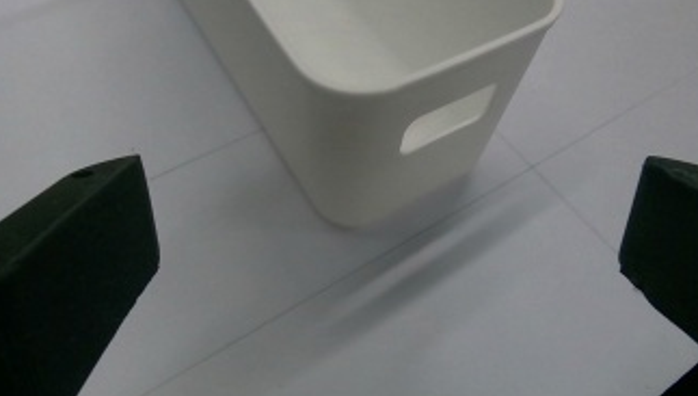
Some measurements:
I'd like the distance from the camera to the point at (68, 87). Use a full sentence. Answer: Measured from the camera, the point at (68, 87) is 26.1 centimeters away.
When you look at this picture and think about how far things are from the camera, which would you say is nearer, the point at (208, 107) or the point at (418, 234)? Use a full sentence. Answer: Between the point at (208, 107) and the point at (418, 234), the one closer to the camera is the point at (418, 234).
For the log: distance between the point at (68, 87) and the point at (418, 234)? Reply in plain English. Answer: Straight-line distance, the point at (68, 87) to the point at (418, 234): 20.6 centimeters.
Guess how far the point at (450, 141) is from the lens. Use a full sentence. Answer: The distance between the camera and the point at (450, 141) comes out to 18.6 centimeters.
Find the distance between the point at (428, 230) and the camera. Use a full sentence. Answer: The estimated depth of the point at (428, 230) from the camera is 21.5 centimeters.
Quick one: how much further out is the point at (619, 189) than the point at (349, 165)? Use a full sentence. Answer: The point at (619, 189) is more remote from the camera than the point at (349, 165) by 6.6 centimeters.
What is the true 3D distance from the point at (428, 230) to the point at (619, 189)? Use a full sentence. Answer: Between the point at (428, 230) and the point at (619, 189), the distance is 10.0 centimeters.
